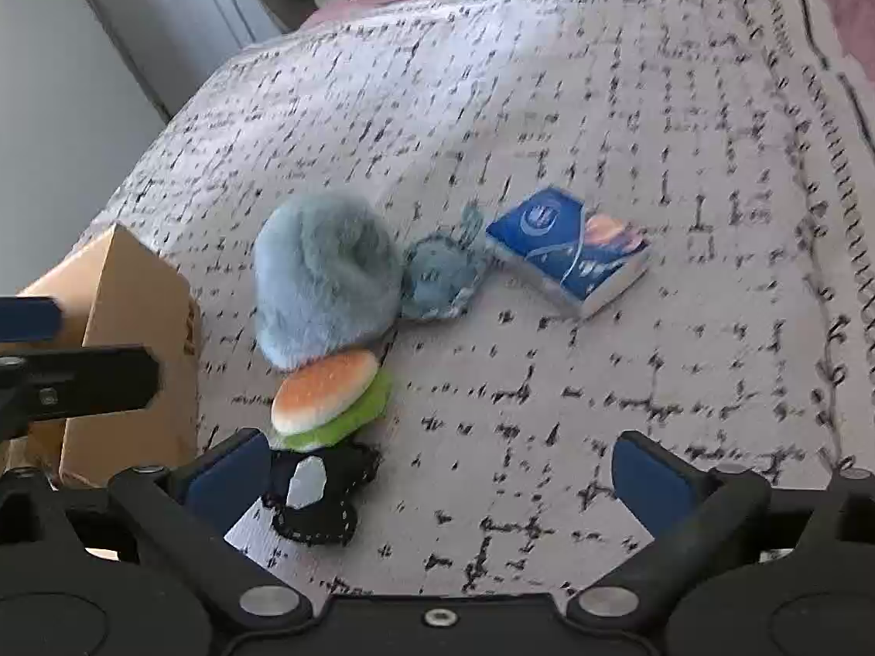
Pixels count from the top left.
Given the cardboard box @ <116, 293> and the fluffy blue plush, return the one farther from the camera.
The cardboard box.
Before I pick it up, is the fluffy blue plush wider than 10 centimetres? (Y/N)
N.
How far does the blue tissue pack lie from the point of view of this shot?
27.6 centimetres.
